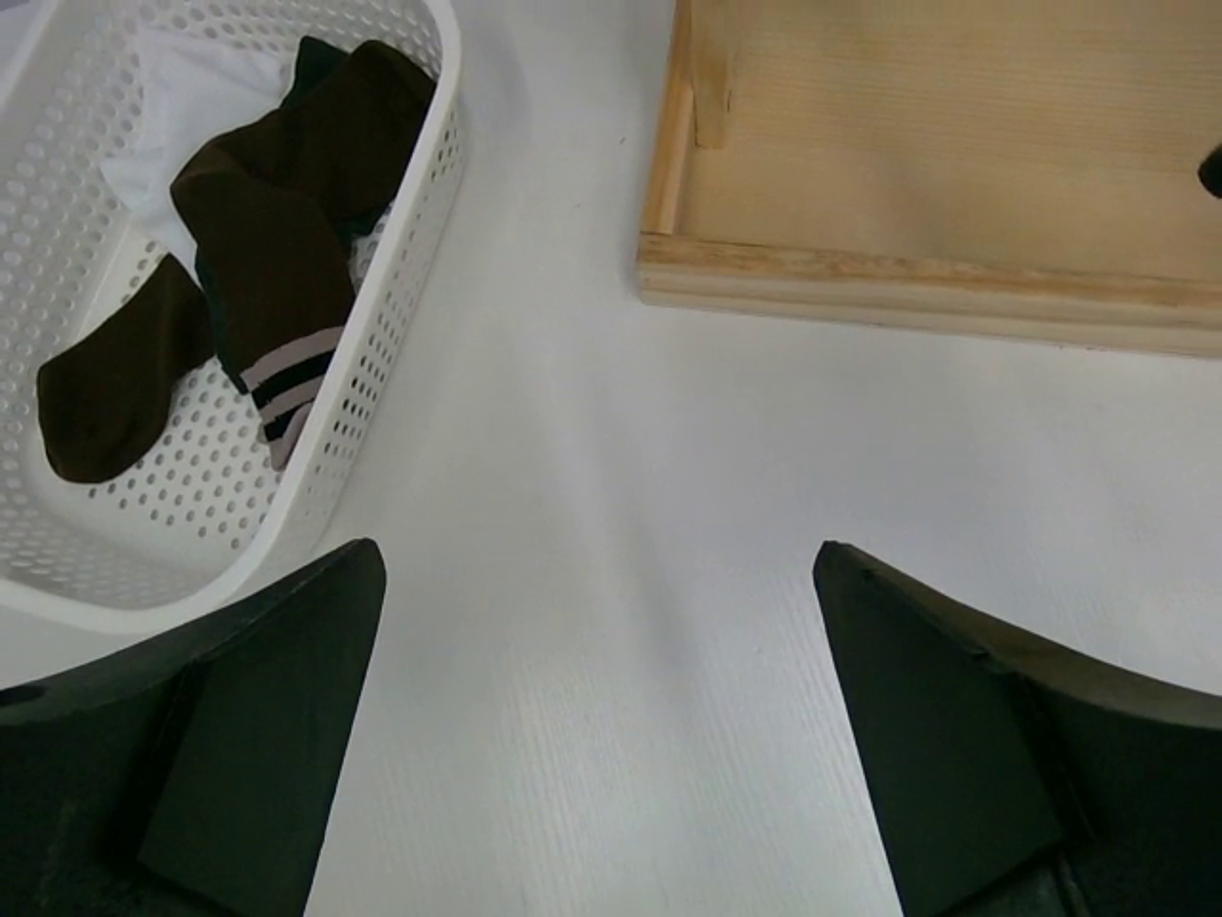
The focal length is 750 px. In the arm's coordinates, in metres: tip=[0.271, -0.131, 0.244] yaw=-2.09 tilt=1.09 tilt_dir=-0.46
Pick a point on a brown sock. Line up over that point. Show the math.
Brown sock: at (107, 390)
Where the gripper would land: (659, 604)
Error right in the image ~ -0.315 m
Error up in the image ~ 0.117 m
Image right, in the arm's axes = (cos(yaw), sin(yaw)) = (cos(-2.09), sin(-2.09)) = (-0.496, -0.868)
Image up, in the arm's axes = (-sin(yaw), cos(yaw)) = (0.868, -0.496)
Move = error right * image right + error up * image up = -0.315 * (-0.496, -0.868) + 0.117 * (0.868, -0.496) = (0.258, 0.215) m
Goal = tip + move = (0.271, -0.131) + (0.258, 0.215) = (0.529, 0.084) m
Length of the move = sqrt(0.258**2 + 0.215**2) = 0.336 m
Lined up before the move (within 0.02 m)? 0.336 >= 0.02, so no
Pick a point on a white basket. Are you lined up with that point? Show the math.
White basket: at (142, 553)
Where the gripper would land: (659, 604)
Error right in the image ~ -0.285 m
Error up in the image ~ 0.025 m
Image right, in the arm's axes = (cos(yaw), sin(yaw)) = (cos(-2.09), sin(-2.09)) = (-0.496, -0.868)
Image up, in the arm's axes = (-sin(yaw), cos(yaw)) = (0.868, -0.496)
Move = error right * image right + error up * image up = -0.285 * (-0.496, -0.868) + 0.025 * (0.868, -0.496) = (0.163, 0.235) m
Goal = tip + move = (0.271, -0.131) + (0.163, 0.235) = (0.434, 0.104) m
Length of the move = sqrt(0.163**2 + 0.235**2) = 0.286 m
Lined up (within 0.02 m)? 0.286 >= 0.02, so no
